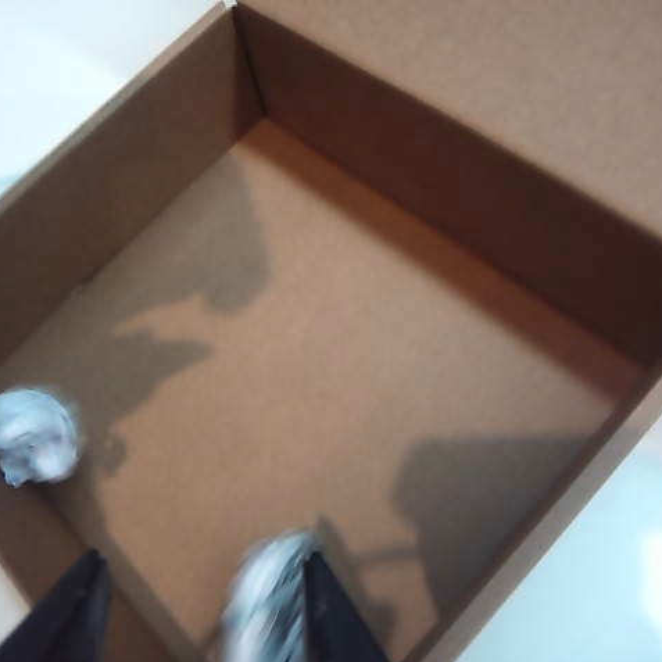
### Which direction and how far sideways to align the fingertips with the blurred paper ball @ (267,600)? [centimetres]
0.8 centimetres right, roughly.

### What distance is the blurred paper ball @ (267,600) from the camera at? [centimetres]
Roughly 18.8 centimetres from the viewpoint.

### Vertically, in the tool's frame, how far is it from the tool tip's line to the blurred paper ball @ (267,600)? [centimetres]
It's 8.5 centimetres down.

